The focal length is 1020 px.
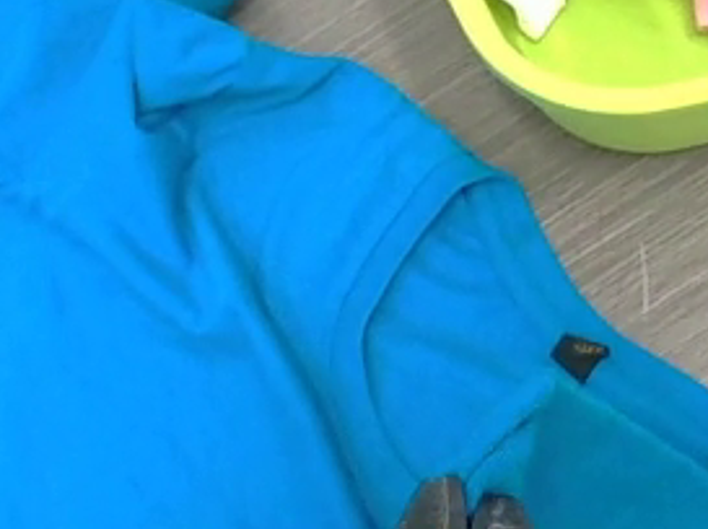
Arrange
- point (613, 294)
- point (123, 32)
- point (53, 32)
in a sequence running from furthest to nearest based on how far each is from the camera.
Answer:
point (53, 32), point (123, 32), point (613, 294)

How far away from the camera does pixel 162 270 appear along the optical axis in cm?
42.0

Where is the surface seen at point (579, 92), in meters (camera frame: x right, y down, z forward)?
(0.071, -0.054, 0.321)

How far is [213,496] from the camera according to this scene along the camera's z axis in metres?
0.39

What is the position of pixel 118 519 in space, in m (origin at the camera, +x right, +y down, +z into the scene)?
(-0.091, 0.099, 0.398)

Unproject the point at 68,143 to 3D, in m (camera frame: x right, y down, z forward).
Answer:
(-0.115, -0.048, 0.443)

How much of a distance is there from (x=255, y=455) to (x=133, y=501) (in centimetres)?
5.3

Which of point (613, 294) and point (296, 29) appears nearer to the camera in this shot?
point (613, 294)

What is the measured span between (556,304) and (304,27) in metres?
0.17

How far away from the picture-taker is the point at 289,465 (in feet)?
1.25

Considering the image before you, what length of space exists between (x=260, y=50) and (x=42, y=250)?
4.93 inches

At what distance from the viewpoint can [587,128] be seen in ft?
1.17

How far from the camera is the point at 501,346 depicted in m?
0.38

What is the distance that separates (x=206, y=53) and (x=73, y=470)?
0.566 feet

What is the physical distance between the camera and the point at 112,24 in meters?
0.46

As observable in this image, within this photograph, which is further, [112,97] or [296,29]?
[296,29]

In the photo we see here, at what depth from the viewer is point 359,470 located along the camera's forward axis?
1.225 feet

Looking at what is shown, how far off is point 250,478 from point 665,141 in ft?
0.65

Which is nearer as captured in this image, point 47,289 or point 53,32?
point 47,289

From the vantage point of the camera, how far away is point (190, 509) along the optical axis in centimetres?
39.1

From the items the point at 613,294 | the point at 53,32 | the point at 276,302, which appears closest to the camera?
the point at 613,294

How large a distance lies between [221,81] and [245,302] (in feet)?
0.29

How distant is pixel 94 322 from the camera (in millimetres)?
432
